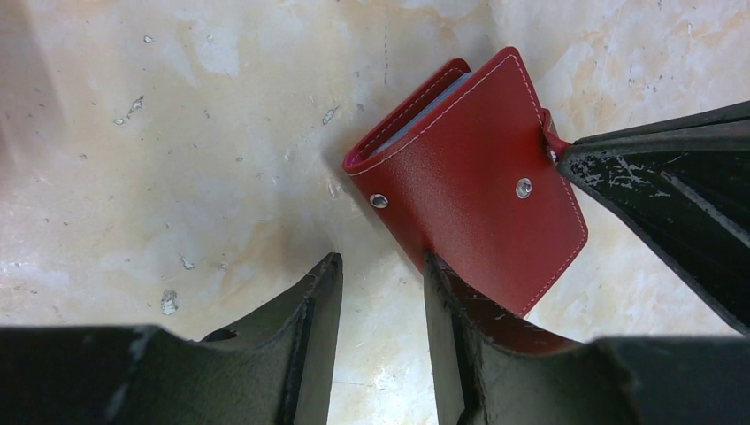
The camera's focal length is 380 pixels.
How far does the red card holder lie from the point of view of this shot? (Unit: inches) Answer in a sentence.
That's 5.7 inches.
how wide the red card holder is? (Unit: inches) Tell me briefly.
Roughly 3.0 inches.
